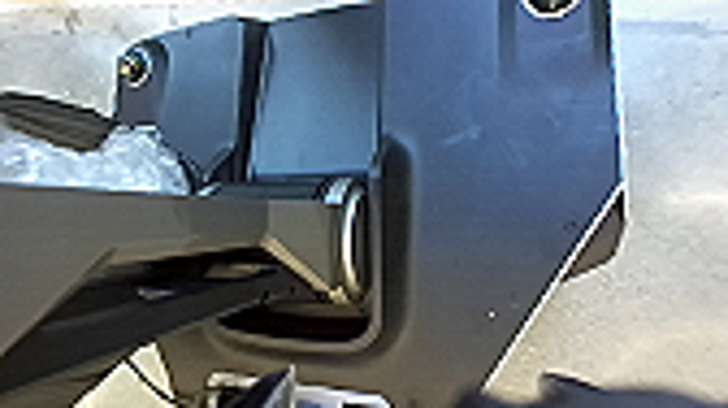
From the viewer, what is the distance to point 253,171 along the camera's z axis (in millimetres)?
520

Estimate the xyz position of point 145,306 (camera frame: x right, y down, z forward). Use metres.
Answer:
(-0.111, 0.052, 0.200)

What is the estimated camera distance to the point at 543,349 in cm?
63.7

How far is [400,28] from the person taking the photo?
44.3 cm

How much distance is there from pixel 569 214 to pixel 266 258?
278 millimetres

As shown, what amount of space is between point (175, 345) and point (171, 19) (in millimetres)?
656

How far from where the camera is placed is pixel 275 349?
0.443 m

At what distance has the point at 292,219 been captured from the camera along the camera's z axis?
30.7cm

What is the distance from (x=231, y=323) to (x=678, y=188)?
66.4 cm

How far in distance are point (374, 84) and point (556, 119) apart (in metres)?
0.200

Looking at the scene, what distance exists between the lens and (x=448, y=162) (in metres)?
0.409

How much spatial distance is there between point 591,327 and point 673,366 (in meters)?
0.119

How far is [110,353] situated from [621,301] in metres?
0.683

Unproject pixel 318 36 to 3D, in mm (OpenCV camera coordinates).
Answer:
(-58, -218, 511)

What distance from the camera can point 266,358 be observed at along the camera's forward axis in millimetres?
454

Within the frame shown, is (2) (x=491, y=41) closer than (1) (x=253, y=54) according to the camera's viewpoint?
Yes

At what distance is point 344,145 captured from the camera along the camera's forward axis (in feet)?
1.537

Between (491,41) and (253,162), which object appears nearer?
(491,41)

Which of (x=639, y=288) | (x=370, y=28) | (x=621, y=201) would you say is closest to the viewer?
(x=621, y=201)

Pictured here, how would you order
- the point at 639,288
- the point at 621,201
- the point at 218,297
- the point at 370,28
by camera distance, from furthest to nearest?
the point at 639,288 > the point at 370,28 > the point at 621,201 > the point at 218,297

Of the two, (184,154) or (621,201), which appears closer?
(621,201)

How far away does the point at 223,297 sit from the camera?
261 millimetres

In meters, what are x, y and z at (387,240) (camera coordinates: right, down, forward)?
(0.026, 0.039, 0.411)
